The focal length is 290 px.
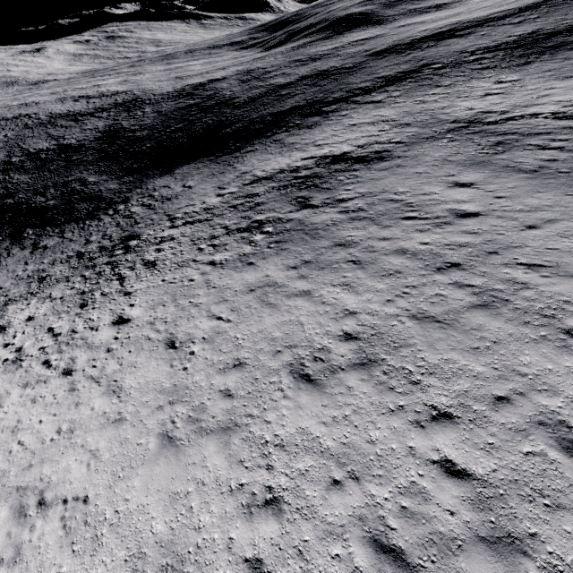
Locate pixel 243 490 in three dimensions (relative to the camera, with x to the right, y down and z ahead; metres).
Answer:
(-0.95, 4.57, 6.42)

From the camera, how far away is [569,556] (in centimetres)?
443

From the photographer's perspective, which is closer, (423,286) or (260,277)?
(423,286)

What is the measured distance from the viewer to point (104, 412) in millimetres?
9680

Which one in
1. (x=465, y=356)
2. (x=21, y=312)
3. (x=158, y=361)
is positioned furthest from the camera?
(x=21, y=312)

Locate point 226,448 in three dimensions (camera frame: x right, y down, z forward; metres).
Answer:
(-1.55, 4.15, 7.36)

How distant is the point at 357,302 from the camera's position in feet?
33.6

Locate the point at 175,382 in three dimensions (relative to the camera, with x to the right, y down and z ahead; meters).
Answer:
(-3.82, 3.30, 9.81)

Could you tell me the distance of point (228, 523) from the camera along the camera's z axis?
5.99 meters

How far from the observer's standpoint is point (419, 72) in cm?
3322

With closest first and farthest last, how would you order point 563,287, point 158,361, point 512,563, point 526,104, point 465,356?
1. point 512,563
2. point 465,356
3. point 563,287
4. point 158,361
5. point 526,104

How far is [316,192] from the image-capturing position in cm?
1923

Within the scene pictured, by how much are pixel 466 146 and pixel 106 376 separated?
2253 cm

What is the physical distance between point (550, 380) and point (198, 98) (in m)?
67.4

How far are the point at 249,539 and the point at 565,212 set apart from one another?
14.5 metres

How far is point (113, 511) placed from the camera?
270 inches

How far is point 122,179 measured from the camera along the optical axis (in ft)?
133

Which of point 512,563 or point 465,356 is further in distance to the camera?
point 465,356

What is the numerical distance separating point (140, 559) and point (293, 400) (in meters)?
4.51

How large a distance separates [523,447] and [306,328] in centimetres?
613

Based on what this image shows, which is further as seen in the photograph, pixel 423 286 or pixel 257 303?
pixel 257 303

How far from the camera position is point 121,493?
282 inches

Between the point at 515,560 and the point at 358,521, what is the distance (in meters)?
2.43
